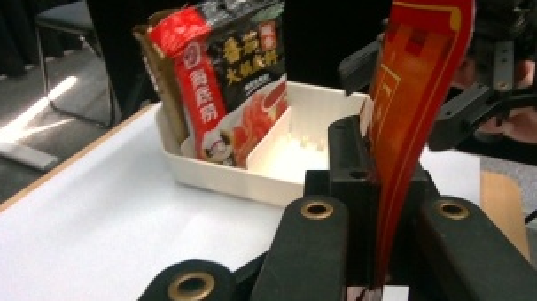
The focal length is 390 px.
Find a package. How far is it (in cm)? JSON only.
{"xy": [220, 41], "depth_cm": 39.5}
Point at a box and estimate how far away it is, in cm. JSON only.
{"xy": [291, 153], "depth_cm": 51.2}
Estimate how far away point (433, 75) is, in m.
0.067
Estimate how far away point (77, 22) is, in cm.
148.9
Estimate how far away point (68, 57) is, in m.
2.267
